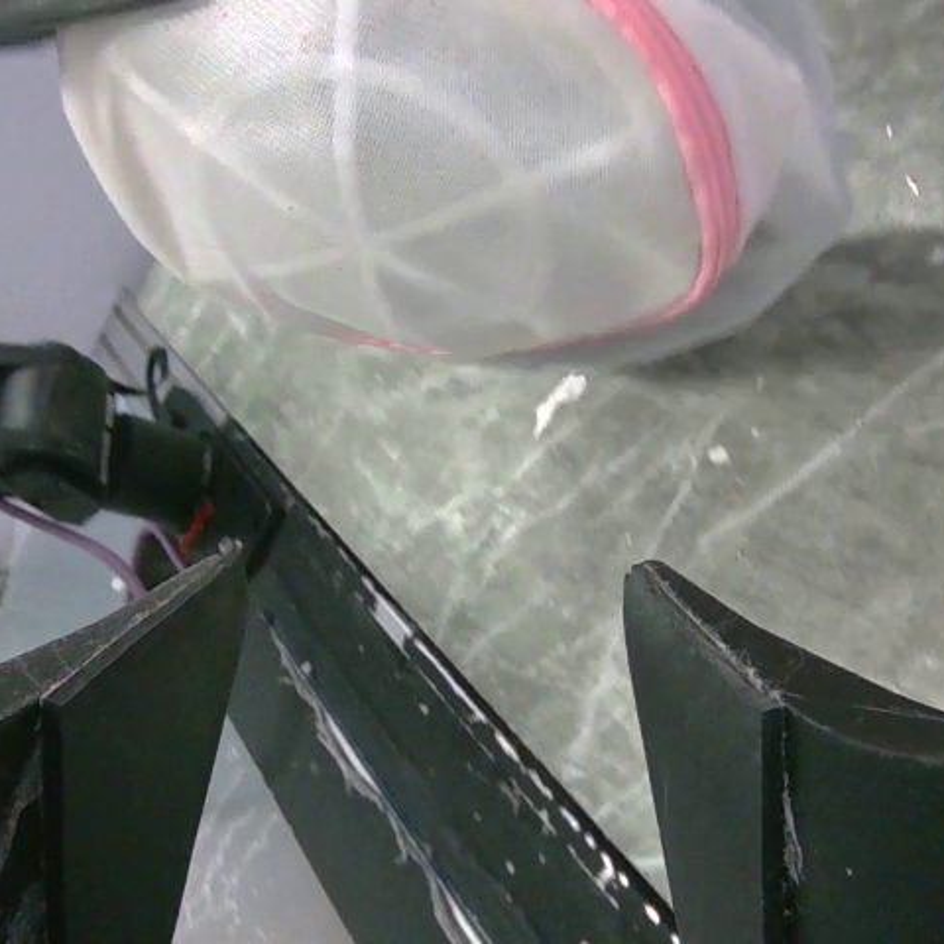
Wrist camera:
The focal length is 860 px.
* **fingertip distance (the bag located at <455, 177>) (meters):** 0.092
